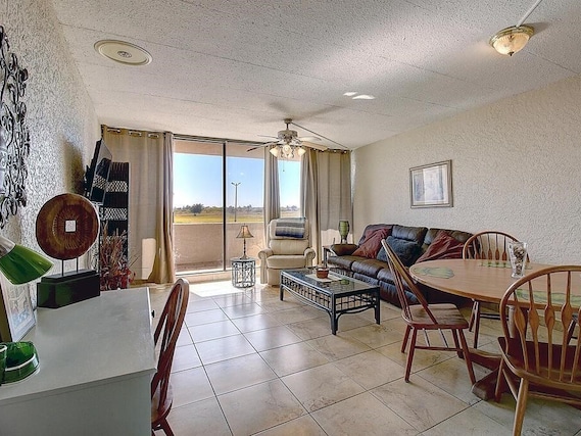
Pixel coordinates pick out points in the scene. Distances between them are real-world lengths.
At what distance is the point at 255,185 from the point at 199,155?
3.64 feet

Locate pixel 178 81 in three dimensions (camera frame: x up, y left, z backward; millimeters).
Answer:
(1304, 1066, -2957)

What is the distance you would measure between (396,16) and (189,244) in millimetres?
4834

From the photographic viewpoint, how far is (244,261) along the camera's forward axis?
4.75 metres

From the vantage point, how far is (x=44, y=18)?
1.79 m

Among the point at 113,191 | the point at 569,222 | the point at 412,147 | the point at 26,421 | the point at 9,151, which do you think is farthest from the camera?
the point at 412,147

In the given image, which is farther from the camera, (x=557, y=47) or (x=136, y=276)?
(x=136, y=276)

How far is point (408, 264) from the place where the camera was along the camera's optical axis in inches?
163

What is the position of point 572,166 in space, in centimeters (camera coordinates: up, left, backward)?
(49, -269, -281)

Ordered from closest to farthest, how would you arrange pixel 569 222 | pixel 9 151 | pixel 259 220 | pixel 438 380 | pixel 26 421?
pixel 26 421
pixel 9 151
pixel 438 380
pixel 569 222
pixel 259 220

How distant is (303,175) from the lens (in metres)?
5.88

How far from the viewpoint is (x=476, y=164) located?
3727mm

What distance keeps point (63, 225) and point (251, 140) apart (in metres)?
4.11

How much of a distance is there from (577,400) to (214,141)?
5.22 metres

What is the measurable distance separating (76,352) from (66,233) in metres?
0.82

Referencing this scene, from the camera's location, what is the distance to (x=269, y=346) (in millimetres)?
2701

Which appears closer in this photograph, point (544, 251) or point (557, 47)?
point (557, 47)

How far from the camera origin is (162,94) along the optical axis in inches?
130

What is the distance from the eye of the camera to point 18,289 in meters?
1.30

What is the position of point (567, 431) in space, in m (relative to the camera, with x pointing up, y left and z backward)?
(-1.15, -1.49, -1.58)

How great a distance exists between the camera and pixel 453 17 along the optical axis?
1943 millimetres

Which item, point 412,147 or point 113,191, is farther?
point 412,147

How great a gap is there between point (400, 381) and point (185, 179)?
4.49 m
